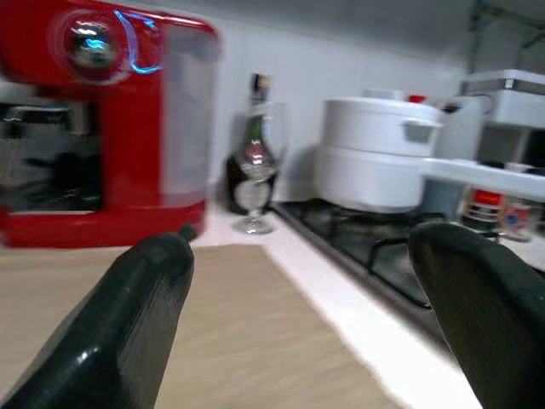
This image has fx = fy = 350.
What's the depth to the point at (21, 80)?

roughly 344 mm

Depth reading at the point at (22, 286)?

roughly 292 mm

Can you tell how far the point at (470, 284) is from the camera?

roughly 73 mm

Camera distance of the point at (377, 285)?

roughly 368 mm

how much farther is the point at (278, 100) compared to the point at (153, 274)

roughly 582 mm

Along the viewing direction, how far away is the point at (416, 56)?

roughly 779 mm

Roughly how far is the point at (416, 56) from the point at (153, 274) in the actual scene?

roughly 859 mm

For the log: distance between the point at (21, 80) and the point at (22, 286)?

roughly 202 mm

